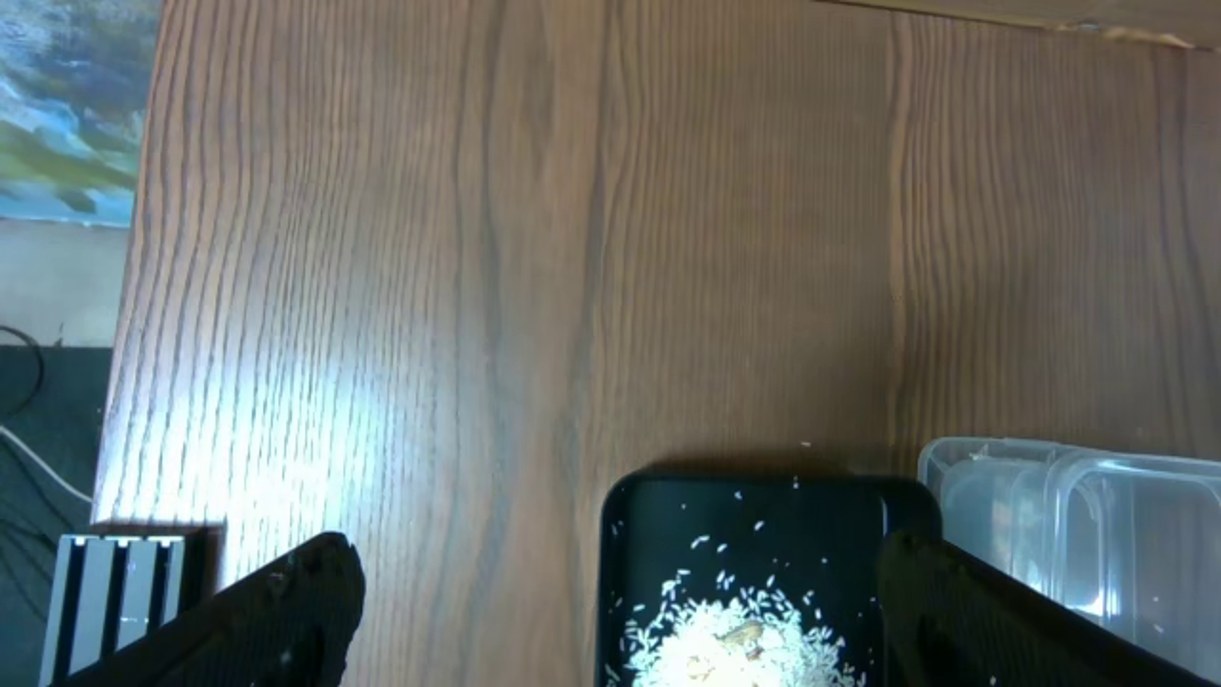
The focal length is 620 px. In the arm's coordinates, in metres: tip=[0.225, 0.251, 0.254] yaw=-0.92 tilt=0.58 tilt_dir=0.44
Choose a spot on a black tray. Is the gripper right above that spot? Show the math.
Black tray: at (828, 518)
Where the gripper would land: (547, 453)
Offset right in the image ≈ 0.168 m
Offset up in the image ≈ -0.037 m
Image right, in the arm's axes = (cos(yaw), sin(yaw)) = (cos(-0.92), sin(-0.92)) = (0.606, -0.796)
Image up, in the arm's axes = (-sin(yaw), cos(yaw)) = (0.796, 0.606)
Move = offset right · image right + offset up · image up = 0.168 · (0.606, -0.796) + (-0.037) · (0.796, 0.606) = (0.072, -0.156) m
New position = tip + move = (0.225, 0.251) + (0.072, -0.156) = (0.297, 0.095) m
Distance to move = √(0.072² + (-0.156)²) = 0.172 m
Lined up (within 0.02 m)? 0.172 ≥ 0.02, so no
